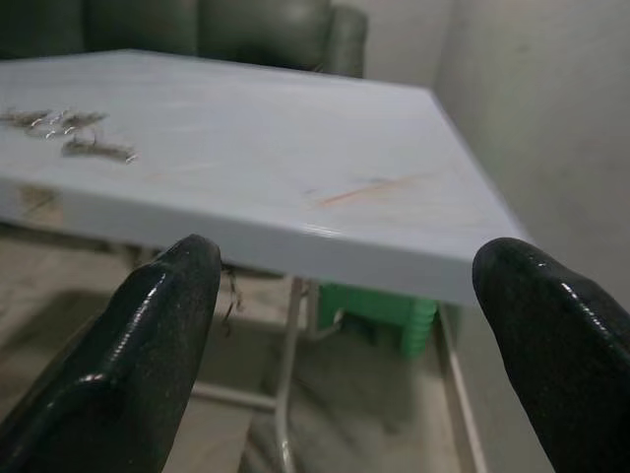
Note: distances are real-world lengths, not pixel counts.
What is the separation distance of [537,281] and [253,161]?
13.57 inches

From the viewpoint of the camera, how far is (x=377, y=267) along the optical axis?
0.277m

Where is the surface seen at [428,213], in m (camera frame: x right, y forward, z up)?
(0.094, 0.328, 0.014)

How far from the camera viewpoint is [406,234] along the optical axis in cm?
29.0

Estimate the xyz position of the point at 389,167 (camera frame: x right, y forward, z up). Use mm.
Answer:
(80, 425, 67)

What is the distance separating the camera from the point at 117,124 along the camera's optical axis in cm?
45.0

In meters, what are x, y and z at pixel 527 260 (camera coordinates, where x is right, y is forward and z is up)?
(0.044, 0.082, -0.006)

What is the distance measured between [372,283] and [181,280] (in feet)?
0.712

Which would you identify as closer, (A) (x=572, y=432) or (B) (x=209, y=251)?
(A) (x=572, y=432)

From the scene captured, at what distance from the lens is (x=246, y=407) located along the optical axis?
37.53 inches

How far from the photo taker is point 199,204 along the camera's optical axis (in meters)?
0.302

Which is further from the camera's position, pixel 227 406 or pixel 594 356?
pixel 227 406

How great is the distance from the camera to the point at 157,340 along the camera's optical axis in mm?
65

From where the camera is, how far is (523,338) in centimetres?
8.0

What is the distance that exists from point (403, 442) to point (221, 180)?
0.821 metres

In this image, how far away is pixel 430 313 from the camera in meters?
1.085

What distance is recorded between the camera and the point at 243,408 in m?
0.950

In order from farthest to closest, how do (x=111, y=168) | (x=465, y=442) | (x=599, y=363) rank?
(x=465, y=442)
(x=111, y=168)
(x=599, y=363)

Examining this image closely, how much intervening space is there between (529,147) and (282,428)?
768 millimetres

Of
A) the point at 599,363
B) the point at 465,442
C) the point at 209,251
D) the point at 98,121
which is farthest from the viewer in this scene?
the point at 465,442

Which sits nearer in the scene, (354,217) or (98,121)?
(354,217)

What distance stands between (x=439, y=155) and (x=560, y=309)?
44.7 cm

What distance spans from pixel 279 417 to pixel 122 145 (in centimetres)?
62.9
